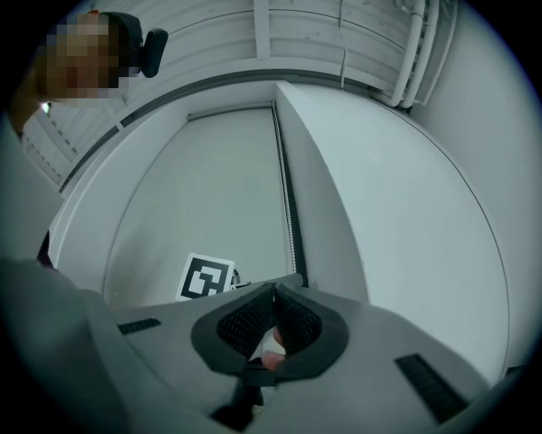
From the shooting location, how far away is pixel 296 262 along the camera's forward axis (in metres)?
0.316

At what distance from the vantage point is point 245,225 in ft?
1.186

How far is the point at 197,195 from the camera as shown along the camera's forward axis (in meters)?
0.419

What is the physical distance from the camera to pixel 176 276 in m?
0.285

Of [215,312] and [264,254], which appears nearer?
[215,312]

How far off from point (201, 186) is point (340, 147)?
460 mm

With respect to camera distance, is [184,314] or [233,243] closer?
[184,314]

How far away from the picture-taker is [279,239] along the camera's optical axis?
0.341m

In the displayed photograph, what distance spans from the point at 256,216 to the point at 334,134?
285 millimetres

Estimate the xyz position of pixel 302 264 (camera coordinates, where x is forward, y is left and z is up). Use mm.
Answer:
(316, -79, -128)

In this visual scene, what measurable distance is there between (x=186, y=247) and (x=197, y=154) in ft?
1.550

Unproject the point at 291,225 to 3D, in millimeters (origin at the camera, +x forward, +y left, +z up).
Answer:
(367, -56, -30)

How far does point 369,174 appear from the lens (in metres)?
0.152

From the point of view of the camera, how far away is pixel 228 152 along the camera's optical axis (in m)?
0.545

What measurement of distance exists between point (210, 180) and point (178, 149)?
43.0cm

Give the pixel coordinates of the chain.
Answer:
[288, 212]

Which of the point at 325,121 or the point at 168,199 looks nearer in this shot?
the point at 325,121

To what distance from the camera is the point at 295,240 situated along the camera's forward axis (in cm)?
34.6
